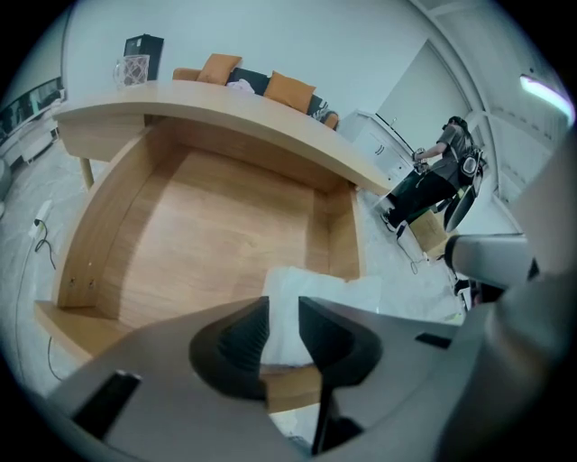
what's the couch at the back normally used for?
It's for sitting or lounging on.
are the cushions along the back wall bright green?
No, they're orange-brown.
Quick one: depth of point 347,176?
Depth: 6.4 inches.
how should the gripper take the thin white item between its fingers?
Pinch it gently near an edge and lift slowly so it doesn't crumple or tear.
